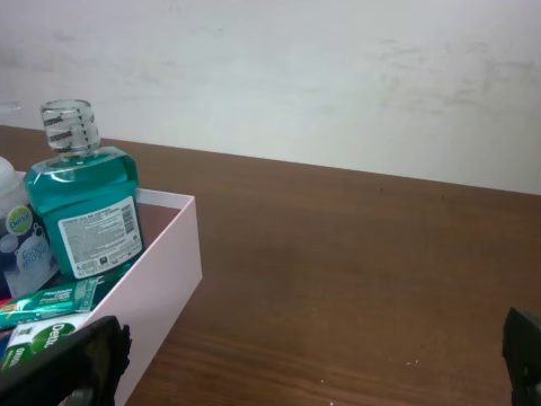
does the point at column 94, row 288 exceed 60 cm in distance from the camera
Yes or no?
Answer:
No
